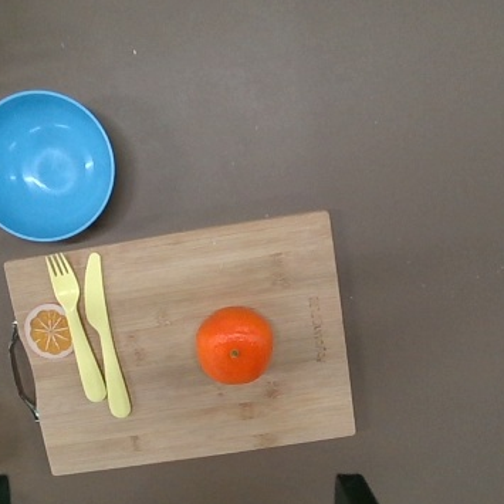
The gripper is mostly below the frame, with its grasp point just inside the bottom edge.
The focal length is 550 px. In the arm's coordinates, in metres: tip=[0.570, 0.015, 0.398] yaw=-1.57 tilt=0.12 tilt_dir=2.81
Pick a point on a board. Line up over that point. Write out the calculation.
Board: pixel (190, 344)
Where the gripper would land: (214, 261)
Error right in the image ≈ -0.025 m
Error up in the image ≈ -0.085 m
Image right, in the arm's axes = (cos(yaw), sin(yaw)) = (cos(-1.57), sin(-1.57)) = (0.001, -1.000)
Image up, in the arm's axes = (-sin(yaw), cos(yaw)) = (1.000, 0.001)
Move = error right × image right + error up × image up = -0.025 × (0.001, -1.000) + (-0.085) × (1.000, 0.001) = (-0.085, 0.025) m
New position = tip + move = (0.570, 0.015) + (-0.085, 0.025) = (0.485, 0.040) m
Distance to move = √((-0.085)² + 0.025²) = 0.089 m
Already lined up (within 0.02 m)? 0.089 ≥ 0.02, so no
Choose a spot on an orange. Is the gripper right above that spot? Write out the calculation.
Orange: pixel (234, 345)
Where the gripper would land: (214, 261)
Error right in the image ≈ 0.020 m
Error up in the image ≈ -0.068 m
Image right, in the arm's axes = (cos(yaw), sin(yaw)) = (cos(-1.57), sin(-1.57)) = (0.001, -1.000)
Image up, in the arm's axes = (-sin(yaw), cos(yaw)) = (1.000, 0.001)
Move = error right × image right + error up × image up = 0.020 × (0.001, -1.000) + (-0.068) × (1.000, 0.001) = (-0.068, -0.020) m
New position = tip + move = (0.570, 0.015) + (-0.068, -0.020) = (0.502, -0.005) m
Distance to move = √((-0.068)² + (-0.020)²) = 0.071 m
Lined up (within 0.02 m)? 0.071 ≥ 0.02, so no
